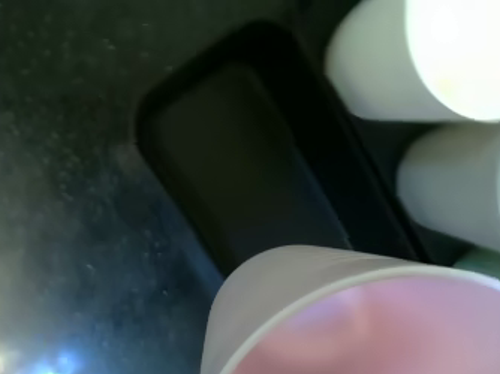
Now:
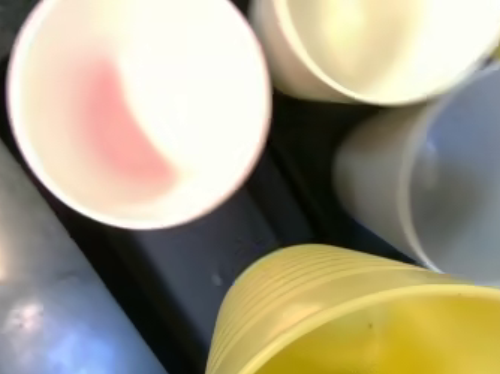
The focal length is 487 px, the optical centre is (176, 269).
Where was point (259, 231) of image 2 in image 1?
[336, 239]
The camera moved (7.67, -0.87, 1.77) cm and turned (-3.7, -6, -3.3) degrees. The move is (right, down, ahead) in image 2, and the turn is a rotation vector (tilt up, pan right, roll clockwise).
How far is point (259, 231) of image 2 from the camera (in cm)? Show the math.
Same point in image 1: (336, 239)
Lens distortion: small
Corrected for the turn = (336, 239) rotated by (3.7, 6, 3.3) degrees = (398, 217)
Parallax in x = 398 - 259 = 139 px
Pixels from centre = 398 - 176 = 222 px
Depth = (focal length * move right - pixels from centre * move ahead) / parallax = (487 * 7.67 - 222 * 1.77) / 139 = (3735.29 - 392.94) / 139 = 3342.35 / 139 = 24.0 cm
